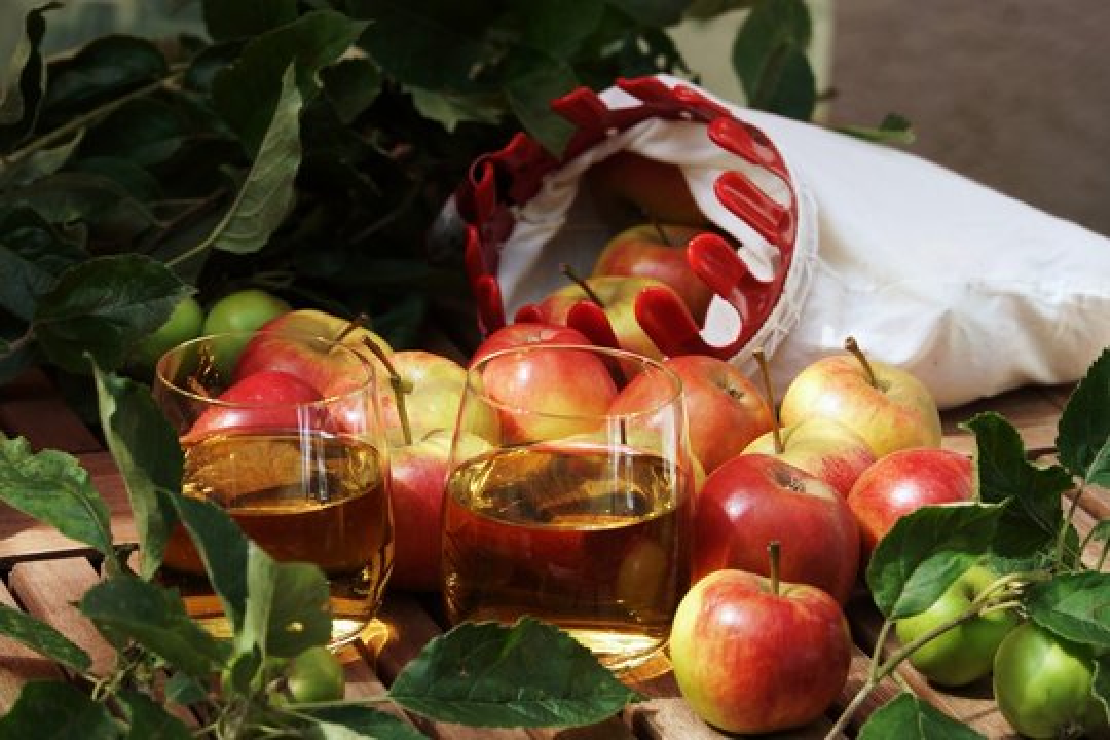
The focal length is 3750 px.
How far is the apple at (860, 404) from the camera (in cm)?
147.2
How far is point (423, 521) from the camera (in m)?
1.357
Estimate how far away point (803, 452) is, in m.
1.415
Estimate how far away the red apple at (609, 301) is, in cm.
156.5
